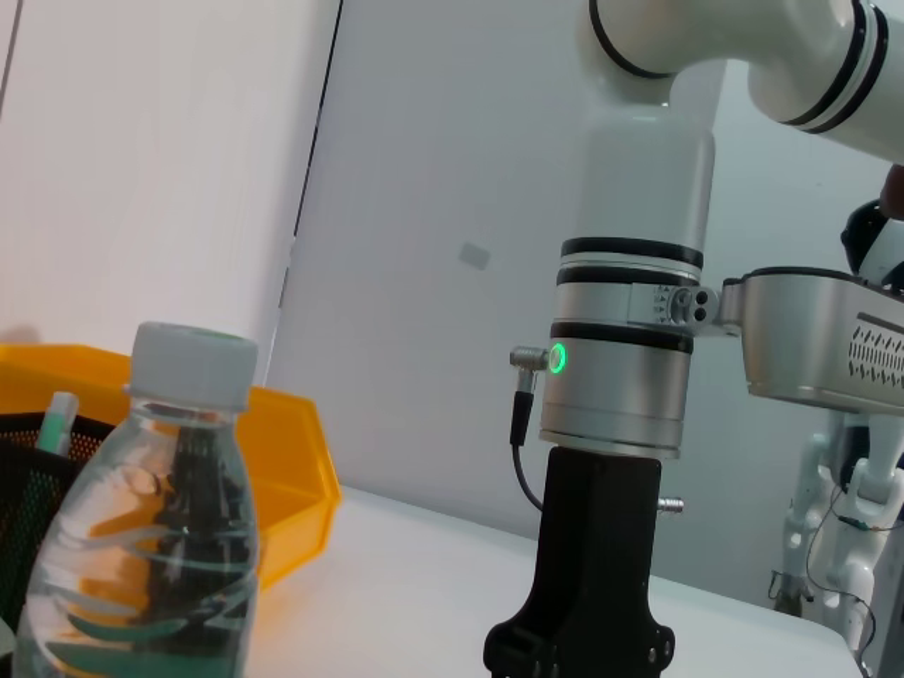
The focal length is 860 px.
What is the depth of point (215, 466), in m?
0.224
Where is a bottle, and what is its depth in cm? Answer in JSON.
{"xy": [156, 521], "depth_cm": 21.2}
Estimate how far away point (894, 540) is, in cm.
190.2
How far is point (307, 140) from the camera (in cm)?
92.9
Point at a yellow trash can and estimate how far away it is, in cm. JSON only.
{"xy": [300, 455], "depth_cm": 57.6}
